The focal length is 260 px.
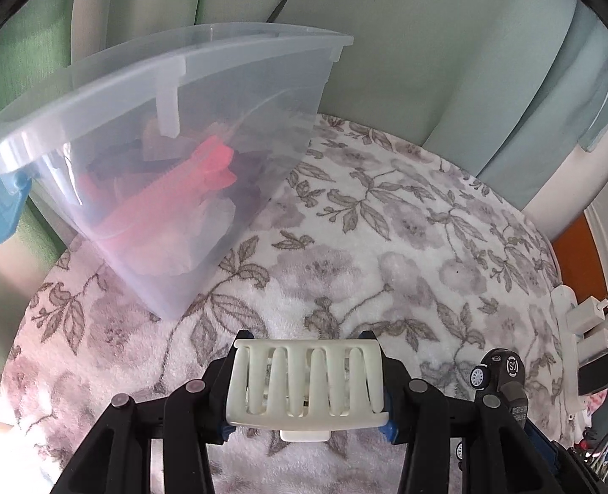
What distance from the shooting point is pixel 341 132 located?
38.0 cm

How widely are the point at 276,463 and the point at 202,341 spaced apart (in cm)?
9.6

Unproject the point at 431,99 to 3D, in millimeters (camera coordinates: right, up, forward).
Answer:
(184, 220, 303)

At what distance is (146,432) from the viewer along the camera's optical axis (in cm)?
5.6

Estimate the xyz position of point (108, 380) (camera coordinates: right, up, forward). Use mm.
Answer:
(-139, -91, 126)

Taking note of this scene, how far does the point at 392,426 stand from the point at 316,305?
0.431 feet

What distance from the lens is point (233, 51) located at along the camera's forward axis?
0.254ft

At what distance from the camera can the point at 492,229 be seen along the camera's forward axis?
0.987 ft

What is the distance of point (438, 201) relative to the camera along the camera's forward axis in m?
0.308

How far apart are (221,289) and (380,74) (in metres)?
0.344

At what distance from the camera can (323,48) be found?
15.5 cm

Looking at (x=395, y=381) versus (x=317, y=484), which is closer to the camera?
(x=395, y=381)

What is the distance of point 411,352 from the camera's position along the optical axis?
0.178 meters

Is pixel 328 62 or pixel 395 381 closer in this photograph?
pixel 395 381

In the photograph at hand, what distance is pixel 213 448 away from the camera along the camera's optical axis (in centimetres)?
11.6

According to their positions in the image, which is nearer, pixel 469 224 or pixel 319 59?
pixel 319 59

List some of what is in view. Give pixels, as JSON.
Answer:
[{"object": "clear plastic container", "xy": [169, 119]}]

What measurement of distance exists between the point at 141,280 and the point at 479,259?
1.064ft
